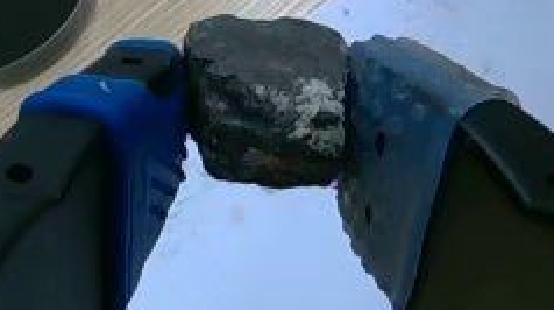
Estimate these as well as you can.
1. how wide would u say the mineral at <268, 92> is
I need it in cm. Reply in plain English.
That'd be about 2.4cm.
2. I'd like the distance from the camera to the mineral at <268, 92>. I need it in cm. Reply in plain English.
Depth: 13.7cm.
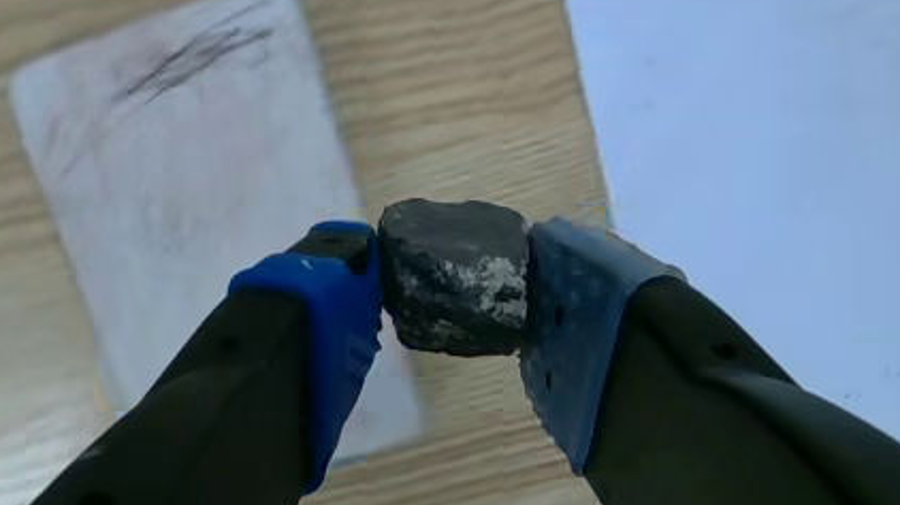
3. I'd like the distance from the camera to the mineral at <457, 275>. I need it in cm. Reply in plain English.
Depth: 12.8cm.
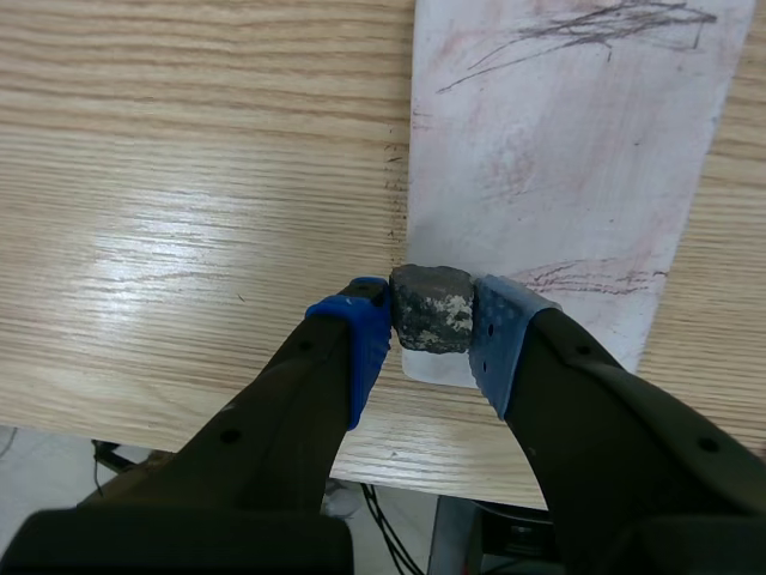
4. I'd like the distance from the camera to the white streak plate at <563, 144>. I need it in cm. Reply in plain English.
Depth: 10.0cm.
